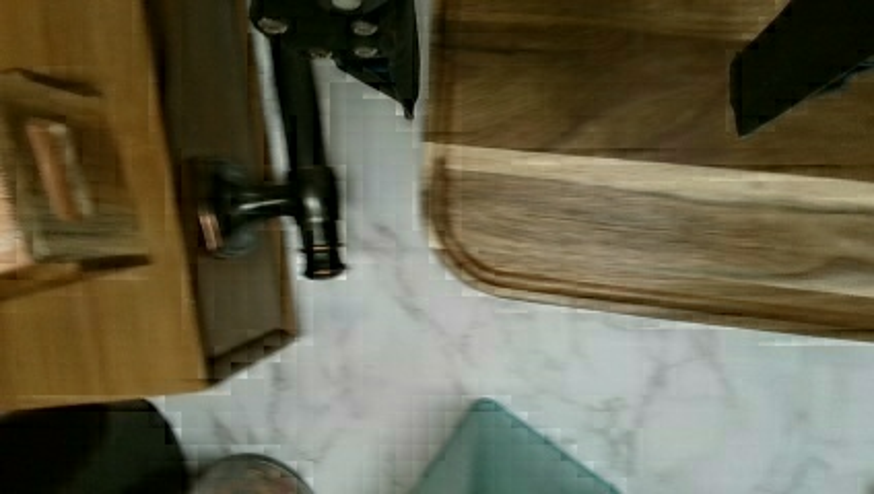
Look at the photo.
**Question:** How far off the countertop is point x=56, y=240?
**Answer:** 182 millimeters

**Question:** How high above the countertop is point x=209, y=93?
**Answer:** 69 millimeters

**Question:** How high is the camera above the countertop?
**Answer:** 397 millimeters

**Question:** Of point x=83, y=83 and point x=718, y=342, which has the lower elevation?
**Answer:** Point x=718, y=342

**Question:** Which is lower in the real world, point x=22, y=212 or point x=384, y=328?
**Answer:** Point x=384, y=328

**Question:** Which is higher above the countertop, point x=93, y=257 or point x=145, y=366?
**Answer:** Point x=93, y=257

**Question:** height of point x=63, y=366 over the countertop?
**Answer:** 127 millimeters

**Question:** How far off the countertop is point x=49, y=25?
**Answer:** 127 millimeters

